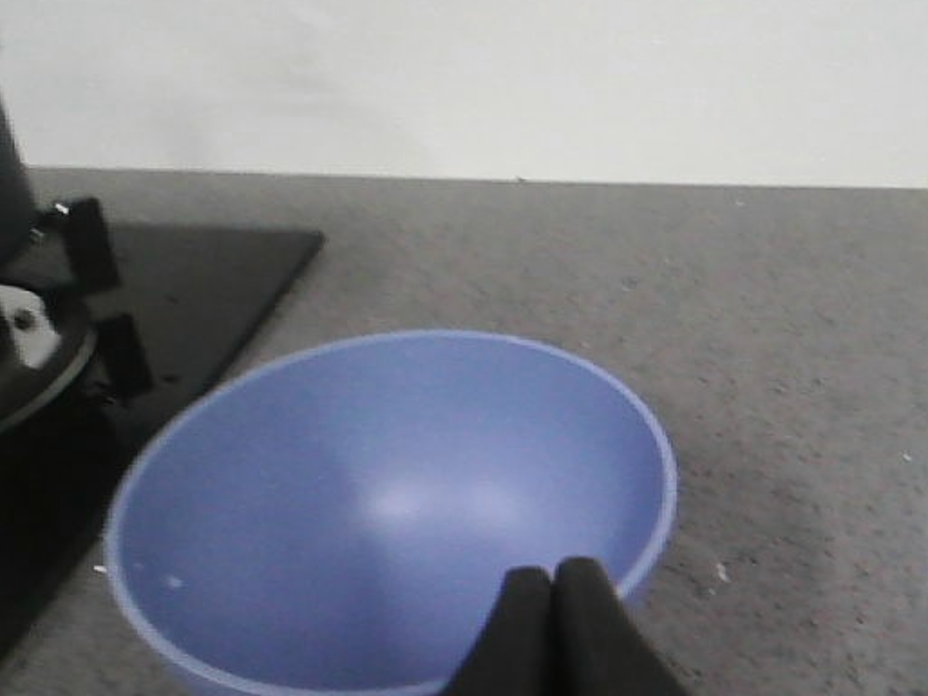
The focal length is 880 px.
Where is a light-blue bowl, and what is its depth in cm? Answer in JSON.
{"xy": [315, 534], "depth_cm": 30.0}
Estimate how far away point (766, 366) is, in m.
0.412
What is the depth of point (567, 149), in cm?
59.7
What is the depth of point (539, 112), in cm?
58.5
